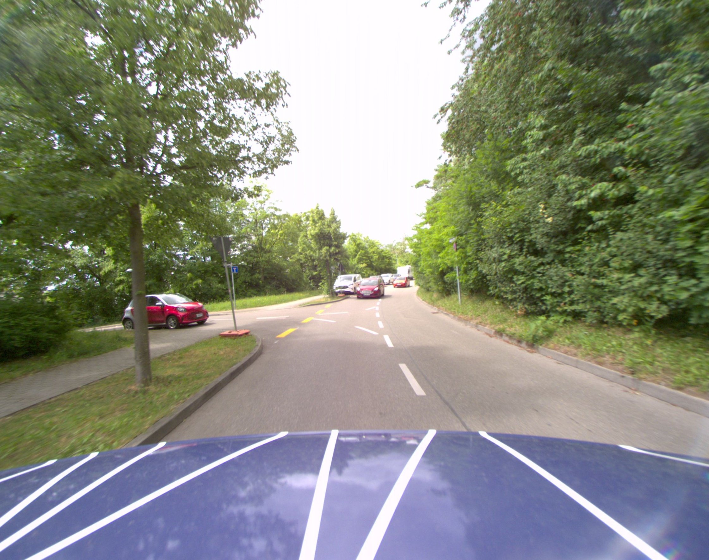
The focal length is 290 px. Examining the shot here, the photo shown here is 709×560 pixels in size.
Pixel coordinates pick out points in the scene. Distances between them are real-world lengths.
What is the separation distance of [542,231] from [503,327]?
276cm

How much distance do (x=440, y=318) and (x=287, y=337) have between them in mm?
6756

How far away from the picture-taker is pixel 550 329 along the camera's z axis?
6026 mm

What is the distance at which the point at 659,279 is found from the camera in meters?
4.79

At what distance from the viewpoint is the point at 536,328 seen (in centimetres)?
697

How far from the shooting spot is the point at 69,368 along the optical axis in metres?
5.68

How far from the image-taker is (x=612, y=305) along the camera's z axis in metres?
5.18

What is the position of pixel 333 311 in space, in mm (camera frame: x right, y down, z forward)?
(-1225, 1749, 15648)

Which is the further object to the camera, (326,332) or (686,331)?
(326,332)

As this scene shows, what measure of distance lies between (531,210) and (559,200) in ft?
2.21

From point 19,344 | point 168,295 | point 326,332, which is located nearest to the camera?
point 19,344

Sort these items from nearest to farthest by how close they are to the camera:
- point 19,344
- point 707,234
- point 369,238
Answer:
point 707,234
point 19,344
point 369,238

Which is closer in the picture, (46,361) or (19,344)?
(19,344)

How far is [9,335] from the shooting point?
17.7 ft

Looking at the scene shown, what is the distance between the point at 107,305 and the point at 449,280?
27803 mm

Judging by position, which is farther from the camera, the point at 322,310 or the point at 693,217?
the point at 322,310

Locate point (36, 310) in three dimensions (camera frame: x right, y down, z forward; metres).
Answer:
(-7.04, 0.68, 5.87)

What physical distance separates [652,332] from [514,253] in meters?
3.01

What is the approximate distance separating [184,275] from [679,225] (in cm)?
2801

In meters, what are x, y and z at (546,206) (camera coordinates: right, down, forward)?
(4.02, -1.54, 6.41)

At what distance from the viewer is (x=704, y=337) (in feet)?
13.7

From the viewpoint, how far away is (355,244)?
55931 mm

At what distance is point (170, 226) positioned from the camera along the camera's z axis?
17.5 feet
